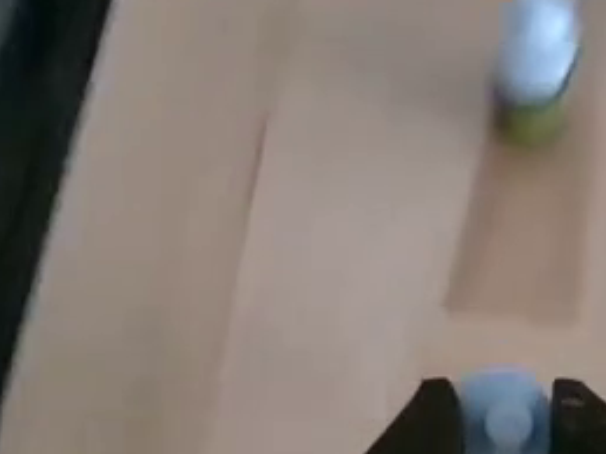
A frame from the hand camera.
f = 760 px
[request] Need to know how much deeper the spot at pixel (485,29) is than the spot at pixel (522,422).
a. 10cm
b. 7cm
[reply] a
[request] distance from camera to the spot at pixel (225,321)?
a. 12cm
b. 19cm
[reply] b
[request] What's the z-distance of the spot at pixel (328,164) from the camera?
a. 9cm
b. 13cm
c. 19cm
d. 6cm
[reply] c
[request] What's the distance to the spot at pixel (321,181) from the camera position?
a. 98cm
b. 57cm
c. 33cm
d. 19cm
[reply] d
[request] Give me the direct distance from the spot at pixel (576,333) to the spot at pixel (485,29).
a. 5cm
b. 8cm
[reply] b
[request] From the camera's point of view, is the spot at pixel (539,363) more than 20cm away?
a. No
b. Yes
[reply] a
[request] What is the depth value of the spot at pixel (576,333)?
a. 16cm
b. 33cm
[reply] a
